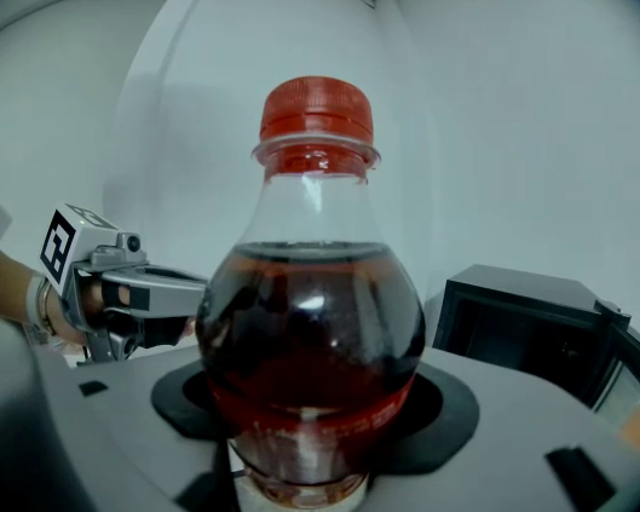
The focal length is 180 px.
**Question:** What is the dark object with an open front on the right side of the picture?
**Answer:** A black box-like appliance, possibly a microwave

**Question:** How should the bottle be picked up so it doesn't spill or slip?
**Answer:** Check that the cap is tight, then grip the body firmly without squeezing too hard and keep it upright.

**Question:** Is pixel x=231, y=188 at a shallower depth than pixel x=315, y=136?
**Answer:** nope

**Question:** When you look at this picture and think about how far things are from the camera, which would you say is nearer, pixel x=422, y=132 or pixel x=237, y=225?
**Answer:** The closer one is pixel x=237, y=225.

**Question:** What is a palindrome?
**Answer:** A palindrome is a word or phrase that reads the same forwards and backwards, such as "level".

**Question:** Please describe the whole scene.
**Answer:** A clear plastic bottle of dark drink with a red cap stands close to the camera, in front of plain pale walls. To the left, a person's arm is beside a grey gripper device that carries a white cube with black-and-white markers. On the right there is a black box-like appliance with its front open.

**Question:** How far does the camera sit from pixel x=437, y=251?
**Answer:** Roughly 68.6 cm.

